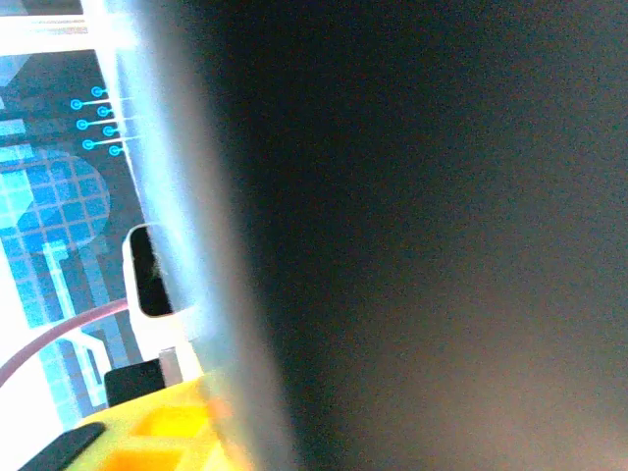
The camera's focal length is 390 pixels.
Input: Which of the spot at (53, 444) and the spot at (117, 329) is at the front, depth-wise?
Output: The spot at (53, 444)
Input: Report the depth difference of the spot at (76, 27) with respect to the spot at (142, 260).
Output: ~497 mm
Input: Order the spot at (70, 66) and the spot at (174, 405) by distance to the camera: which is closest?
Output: The spot at (174, 405)
